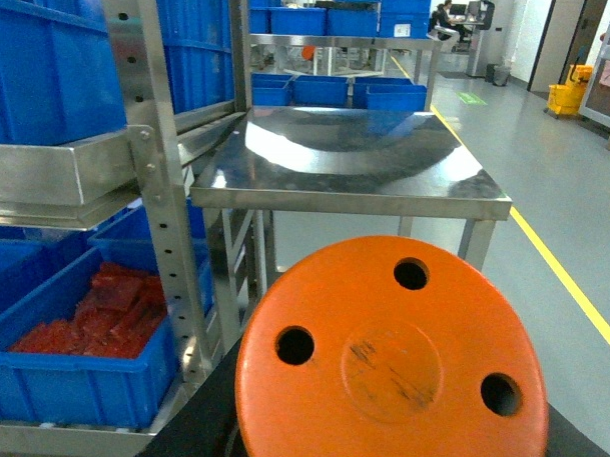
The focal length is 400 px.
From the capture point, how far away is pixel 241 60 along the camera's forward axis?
3.656 ft

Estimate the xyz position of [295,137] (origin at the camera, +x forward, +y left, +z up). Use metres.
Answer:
(0.964, 0.021, 0.216)

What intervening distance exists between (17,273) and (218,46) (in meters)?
0.794

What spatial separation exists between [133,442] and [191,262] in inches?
14.18

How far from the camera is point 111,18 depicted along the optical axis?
49.4cm

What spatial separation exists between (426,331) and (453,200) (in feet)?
2.113

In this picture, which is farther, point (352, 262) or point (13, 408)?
point (13, 408)

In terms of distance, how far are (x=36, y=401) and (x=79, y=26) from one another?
2.171 ft

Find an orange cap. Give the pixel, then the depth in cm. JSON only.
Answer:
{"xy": [388, 363], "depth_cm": 7.2}

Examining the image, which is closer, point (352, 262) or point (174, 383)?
point (352, 262)

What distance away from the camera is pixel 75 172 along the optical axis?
460mm

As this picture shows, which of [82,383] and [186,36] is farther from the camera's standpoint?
[186,36]

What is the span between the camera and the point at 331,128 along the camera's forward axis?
3.422 feet

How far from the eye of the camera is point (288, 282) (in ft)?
0.245

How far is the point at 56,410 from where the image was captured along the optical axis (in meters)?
0.756

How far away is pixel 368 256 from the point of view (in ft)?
0.247

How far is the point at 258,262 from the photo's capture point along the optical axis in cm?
146.5

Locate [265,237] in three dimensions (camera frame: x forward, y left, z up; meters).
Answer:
(1.407, 0.136, -0.033)
